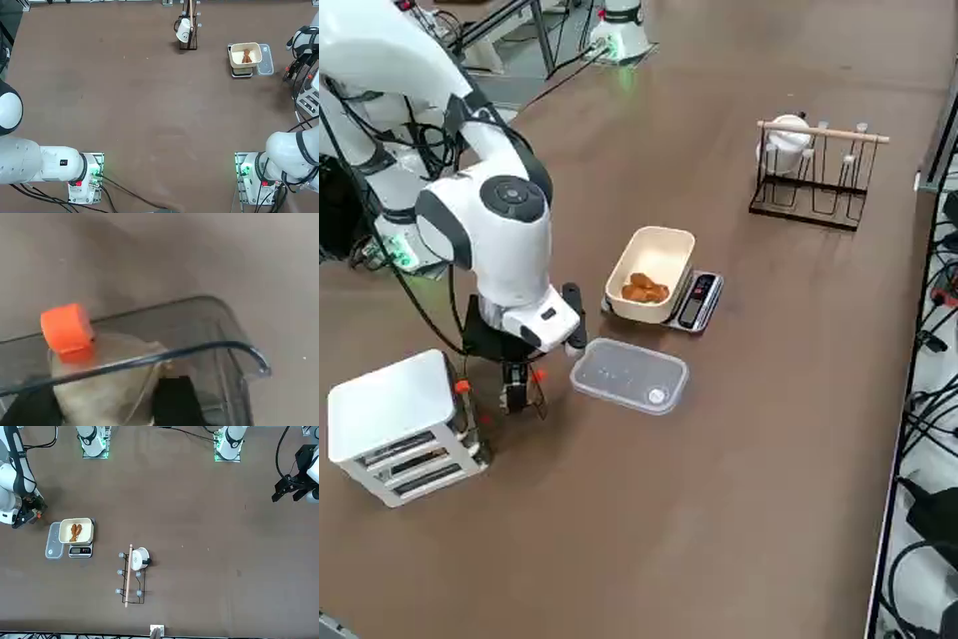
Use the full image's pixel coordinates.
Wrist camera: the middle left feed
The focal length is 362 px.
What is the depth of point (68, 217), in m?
0.19
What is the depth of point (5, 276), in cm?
20.7
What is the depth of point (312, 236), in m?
0.19
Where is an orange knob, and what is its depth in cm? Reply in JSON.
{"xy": [65, 327], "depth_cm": 13.5}
